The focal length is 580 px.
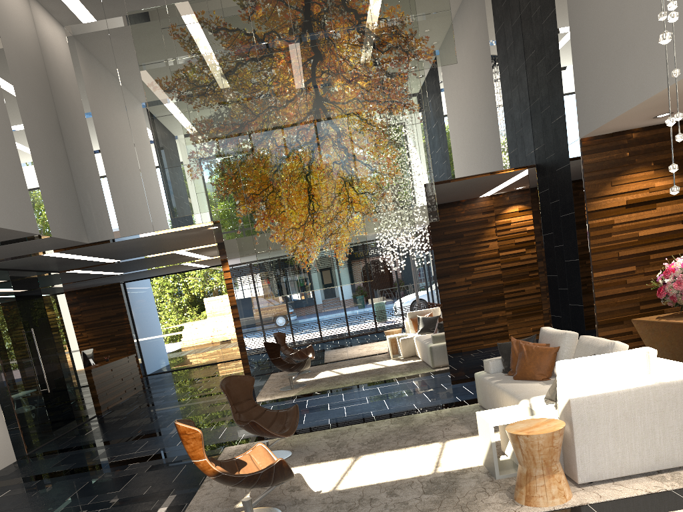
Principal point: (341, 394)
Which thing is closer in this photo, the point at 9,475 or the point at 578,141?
the point at 578,141

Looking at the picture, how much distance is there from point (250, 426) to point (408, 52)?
466cm

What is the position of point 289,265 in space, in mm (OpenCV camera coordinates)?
(-631, -1577, 7021)

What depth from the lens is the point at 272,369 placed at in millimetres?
8184

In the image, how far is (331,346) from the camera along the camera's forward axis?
8.14 metres

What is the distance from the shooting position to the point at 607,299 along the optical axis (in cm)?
674

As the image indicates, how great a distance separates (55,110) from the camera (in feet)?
24.4

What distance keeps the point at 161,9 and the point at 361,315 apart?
4281 millimetres

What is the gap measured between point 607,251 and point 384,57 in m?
3.40

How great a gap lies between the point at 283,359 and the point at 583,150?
453 centimetres

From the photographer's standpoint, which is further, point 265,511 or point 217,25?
point 217,25

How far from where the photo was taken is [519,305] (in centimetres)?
1100

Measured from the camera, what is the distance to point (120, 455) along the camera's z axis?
7531 millimetres

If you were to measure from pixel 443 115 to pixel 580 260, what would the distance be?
8.78 feet

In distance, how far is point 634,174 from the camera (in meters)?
6.49

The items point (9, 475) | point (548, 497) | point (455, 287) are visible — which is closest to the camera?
point (548, 497)

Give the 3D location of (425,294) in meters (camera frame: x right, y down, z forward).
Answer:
(1.18, -1.39, 8.04)

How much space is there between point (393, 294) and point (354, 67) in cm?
282

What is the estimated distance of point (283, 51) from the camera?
658 centimetres

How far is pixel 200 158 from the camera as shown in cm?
677

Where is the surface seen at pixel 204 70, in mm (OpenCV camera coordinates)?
(-1572, -3714, 6595)

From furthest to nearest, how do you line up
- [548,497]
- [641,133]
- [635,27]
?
[641,133], [635,27], [548,497]
